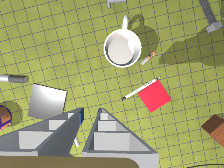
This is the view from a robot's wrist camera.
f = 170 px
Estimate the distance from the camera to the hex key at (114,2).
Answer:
about 16.2 in
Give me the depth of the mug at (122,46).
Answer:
about 16.9 in
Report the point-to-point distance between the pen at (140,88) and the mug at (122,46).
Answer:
about 4.5 in
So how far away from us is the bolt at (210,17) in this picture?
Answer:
about 15.7 in
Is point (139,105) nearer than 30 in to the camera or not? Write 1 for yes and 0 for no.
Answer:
1
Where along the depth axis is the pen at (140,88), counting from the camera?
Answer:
about 17.3 in
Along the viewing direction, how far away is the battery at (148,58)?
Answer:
about 16.7 in
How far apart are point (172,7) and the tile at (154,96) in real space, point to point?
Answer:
about 8.8 in
